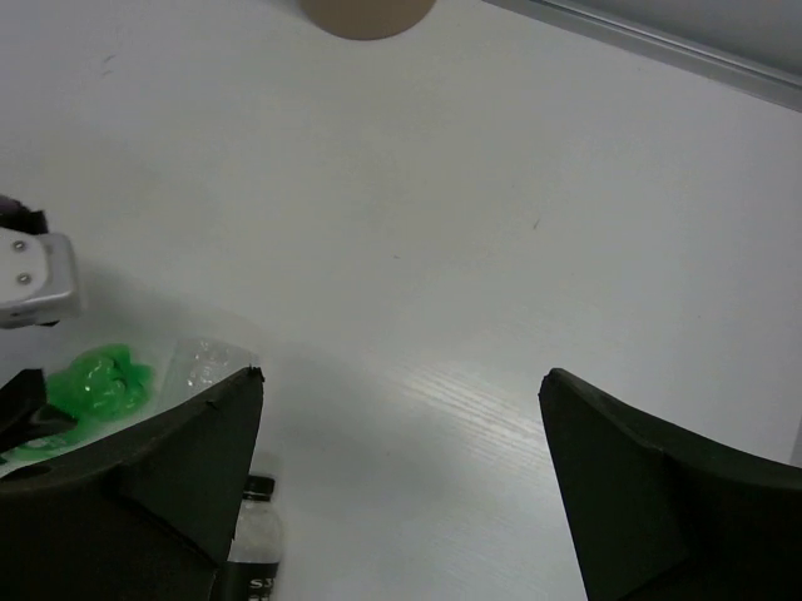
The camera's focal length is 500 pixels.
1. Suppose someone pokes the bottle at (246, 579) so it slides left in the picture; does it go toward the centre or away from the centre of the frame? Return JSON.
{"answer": "away from the centre"}
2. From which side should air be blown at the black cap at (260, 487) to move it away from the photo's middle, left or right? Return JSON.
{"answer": "right"}
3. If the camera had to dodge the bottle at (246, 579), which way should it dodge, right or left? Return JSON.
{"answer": "right"}
